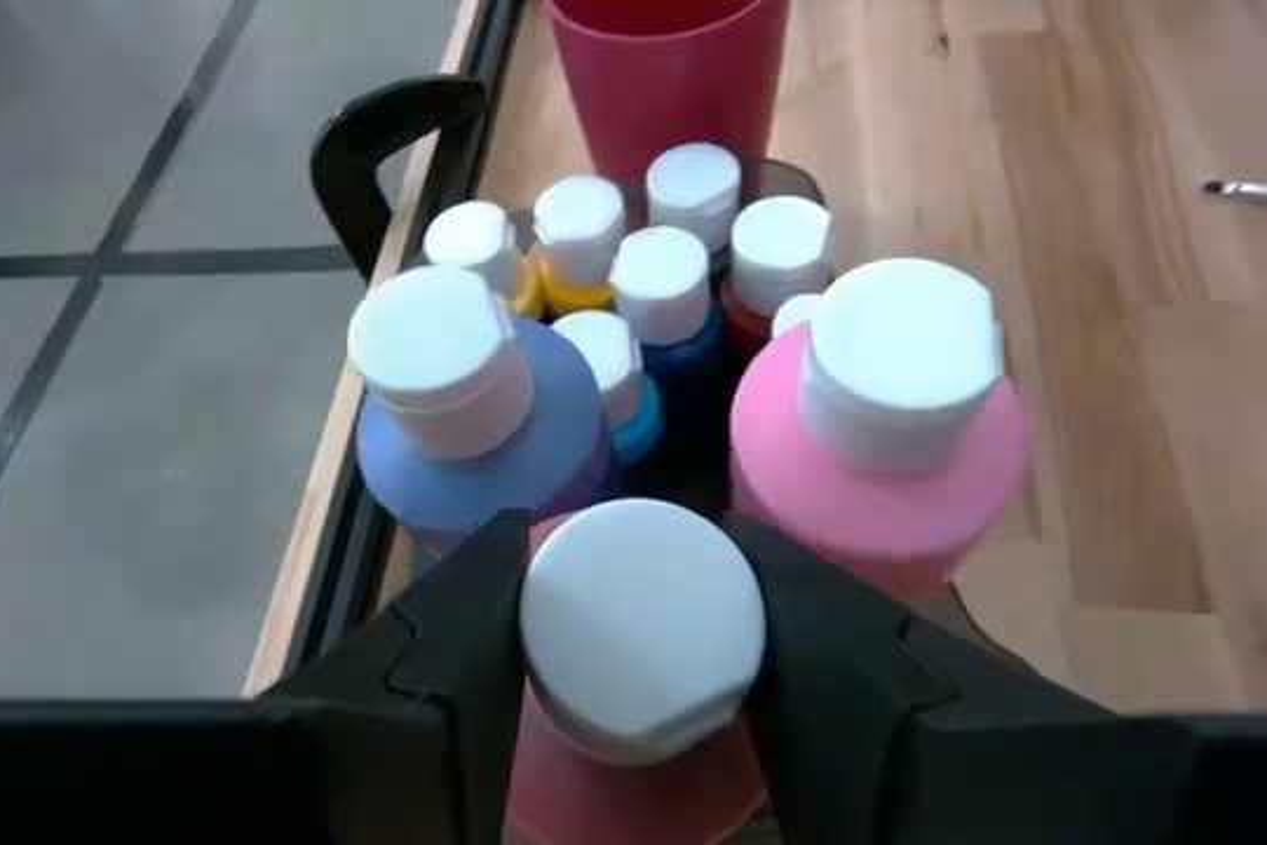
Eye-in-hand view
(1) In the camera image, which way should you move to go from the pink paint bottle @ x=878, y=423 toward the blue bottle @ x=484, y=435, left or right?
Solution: Left
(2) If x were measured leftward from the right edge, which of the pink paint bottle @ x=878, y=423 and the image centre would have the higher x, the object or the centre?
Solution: The centre
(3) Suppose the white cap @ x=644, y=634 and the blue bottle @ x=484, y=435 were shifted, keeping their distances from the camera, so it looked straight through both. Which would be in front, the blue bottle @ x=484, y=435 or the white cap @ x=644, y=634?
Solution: The white cap
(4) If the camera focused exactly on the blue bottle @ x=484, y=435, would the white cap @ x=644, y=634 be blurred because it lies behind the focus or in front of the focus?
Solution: In front of the focus
